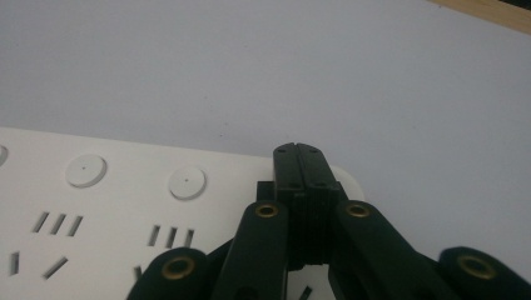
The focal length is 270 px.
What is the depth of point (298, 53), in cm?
20.7
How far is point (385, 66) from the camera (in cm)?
20.3
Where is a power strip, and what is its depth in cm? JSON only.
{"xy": [109, 201], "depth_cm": 10.3}
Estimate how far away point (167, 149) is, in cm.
11.8
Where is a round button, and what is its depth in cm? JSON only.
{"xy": [87, 166], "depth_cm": 10.9}
